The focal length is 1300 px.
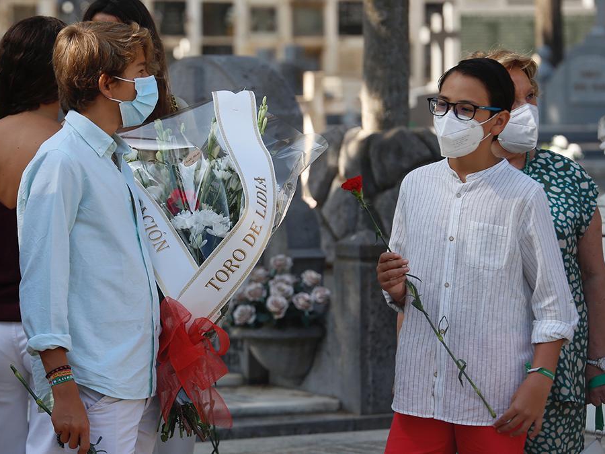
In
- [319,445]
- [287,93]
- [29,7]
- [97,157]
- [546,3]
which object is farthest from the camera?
[29,7]

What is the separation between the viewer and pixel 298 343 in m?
7.60

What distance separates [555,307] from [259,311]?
14.4ft

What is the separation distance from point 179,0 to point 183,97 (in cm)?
3843

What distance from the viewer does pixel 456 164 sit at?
11.6ft

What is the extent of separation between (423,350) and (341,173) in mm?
5364

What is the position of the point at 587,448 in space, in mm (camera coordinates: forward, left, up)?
(3714, -808, -626)

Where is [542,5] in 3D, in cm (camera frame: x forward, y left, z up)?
(2953, -540, 500)

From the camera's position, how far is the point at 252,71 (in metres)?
9.21

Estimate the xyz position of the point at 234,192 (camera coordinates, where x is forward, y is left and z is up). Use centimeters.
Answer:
(342, 18, 9)

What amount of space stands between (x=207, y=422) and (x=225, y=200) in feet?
1.90

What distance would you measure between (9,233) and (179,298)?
60 centimetres

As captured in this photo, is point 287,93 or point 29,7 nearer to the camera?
point 287,93

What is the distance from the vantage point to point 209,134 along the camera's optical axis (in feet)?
11.4

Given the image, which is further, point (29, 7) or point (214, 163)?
point (29, 7)

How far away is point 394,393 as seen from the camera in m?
3.60

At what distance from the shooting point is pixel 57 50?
3.19 meters

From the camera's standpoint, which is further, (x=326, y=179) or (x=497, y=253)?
(x=326, y=179)

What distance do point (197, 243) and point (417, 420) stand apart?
76 cm

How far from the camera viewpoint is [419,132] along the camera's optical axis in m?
8.30

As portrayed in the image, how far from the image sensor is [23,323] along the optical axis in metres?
3.03

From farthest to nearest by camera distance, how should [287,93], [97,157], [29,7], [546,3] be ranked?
1. [29,7]
2. [546,3]
3. [287,93]
4. [97,157]

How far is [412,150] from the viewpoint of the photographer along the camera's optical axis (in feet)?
27.0
